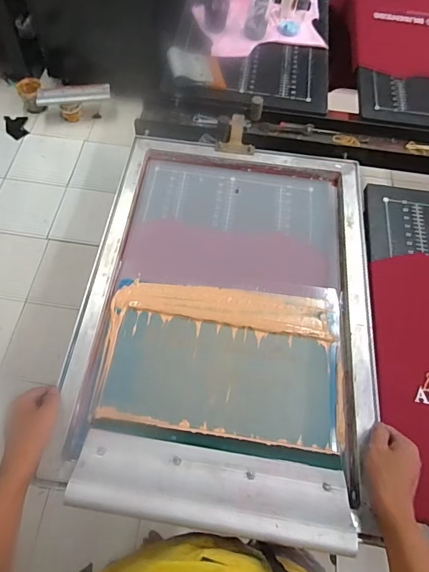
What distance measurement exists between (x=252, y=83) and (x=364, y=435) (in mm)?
786

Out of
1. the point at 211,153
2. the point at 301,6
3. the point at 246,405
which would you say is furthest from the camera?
the point at 301,6

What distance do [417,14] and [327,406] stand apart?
1109 mm

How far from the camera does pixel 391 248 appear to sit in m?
0.775

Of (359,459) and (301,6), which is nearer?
(359,459)

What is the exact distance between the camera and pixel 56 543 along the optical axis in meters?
0.879

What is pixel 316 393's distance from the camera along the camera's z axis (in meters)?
0.629

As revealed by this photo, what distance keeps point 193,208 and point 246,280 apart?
187 mm

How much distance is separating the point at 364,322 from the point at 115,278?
0.415 meters

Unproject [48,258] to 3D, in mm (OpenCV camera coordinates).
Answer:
(-675, -111, 1596)

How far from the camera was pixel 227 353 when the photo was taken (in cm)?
64.9

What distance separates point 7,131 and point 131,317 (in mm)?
1671

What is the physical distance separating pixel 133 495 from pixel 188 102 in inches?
30.66

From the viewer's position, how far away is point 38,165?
6.007 ft

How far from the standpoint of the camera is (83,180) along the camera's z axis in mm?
1797

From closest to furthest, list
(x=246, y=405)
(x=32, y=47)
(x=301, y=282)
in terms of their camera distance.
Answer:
1. (x=246, y=405)
2. (x=301, y=282)
3. (x=32, y=47)

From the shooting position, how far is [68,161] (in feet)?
6.055

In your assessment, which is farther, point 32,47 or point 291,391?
point 32,47

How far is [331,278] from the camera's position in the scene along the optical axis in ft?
2.382

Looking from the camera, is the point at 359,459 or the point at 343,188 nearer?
the point at 359,459

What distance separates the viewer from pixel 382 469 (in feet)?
1.707

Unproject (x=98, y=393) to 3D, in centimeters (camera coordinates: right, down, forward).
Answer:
(-17.3, 16.0, 59.6)

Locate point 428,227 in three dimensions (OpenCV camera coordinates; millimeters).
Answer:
(409, -114, 808)
